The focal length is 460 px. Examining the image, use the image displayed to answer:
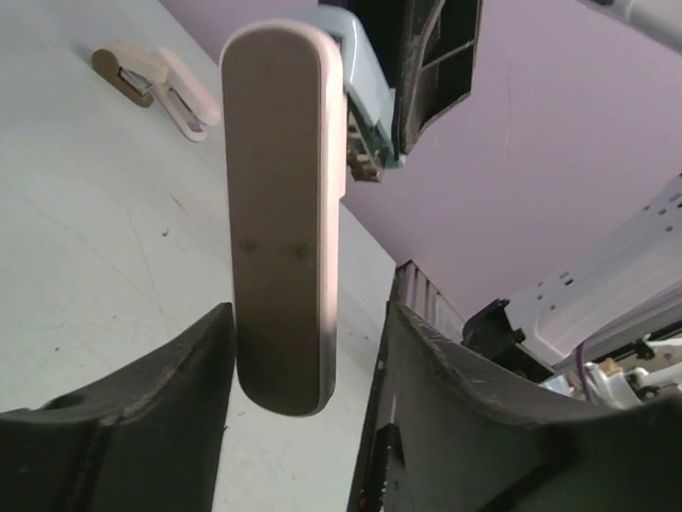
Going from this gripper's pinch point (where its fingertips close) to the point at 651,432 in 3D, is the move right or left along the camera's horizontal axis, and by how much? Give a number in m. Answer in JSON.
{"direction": "right", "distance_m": 0.035}

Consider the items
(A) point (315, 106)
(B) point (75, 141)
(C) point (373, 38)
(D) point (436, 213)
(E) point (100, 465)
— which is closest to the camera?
(E) point (100, 465)

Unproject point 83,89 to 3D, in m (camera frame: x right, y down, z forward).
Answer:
(-0.235, -0.152, 0.402)

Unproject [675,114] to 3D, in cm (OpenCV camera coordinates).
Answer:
(44.8, -19.0, 63.7)

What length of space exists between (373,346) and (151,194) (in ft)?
0.968

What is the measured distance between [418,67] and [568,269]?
0.336 meters

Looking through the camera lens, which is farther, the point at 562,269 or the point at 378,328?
the point at 378,328

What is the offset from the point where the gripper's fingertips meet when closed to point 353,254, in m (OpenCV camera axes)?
(0.026, -0.020, 0.492)

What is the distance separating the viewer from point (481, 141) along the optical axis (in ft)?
2.285

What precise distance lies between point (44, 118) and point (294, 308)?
1.120ft

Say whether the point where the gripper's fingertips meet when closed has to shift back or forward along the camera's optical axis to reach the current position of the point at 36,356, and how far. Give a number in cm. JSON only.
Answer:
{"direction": "forward", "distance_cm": 9.1}

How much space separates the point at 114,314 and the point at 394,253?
0.563m

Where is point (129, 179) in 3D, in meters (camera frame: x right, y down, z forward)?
(-0.181, -0.065, 0.380)

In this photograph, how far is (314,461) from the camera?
0.356m

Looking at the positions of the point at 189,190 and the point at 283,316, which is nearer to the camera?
the point at 283,316

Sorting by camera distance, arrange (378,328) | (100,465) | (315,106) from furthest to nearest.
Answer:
(378,328) > (315,106) > (100,465)

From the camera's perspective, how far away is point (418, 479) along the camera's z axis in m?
0.107

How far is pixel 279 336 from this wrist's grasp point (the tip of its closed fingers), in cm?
3.2

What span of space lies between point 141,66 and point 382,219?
0.450 metres

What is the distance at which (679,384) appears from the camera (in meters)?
1.233

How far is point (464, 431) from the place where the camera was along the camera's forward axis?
0.074 meters

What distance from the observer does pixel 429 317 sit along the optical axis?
716 mm

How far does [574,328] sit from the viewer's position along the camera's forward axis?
16.80 inches

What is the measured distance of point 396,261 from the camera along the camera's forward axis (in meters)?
0.806

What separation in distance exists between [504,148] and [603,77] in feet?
0.492

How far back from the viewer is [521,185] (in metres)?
0.714

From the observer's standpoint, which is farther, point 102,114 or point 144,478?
point 102,114
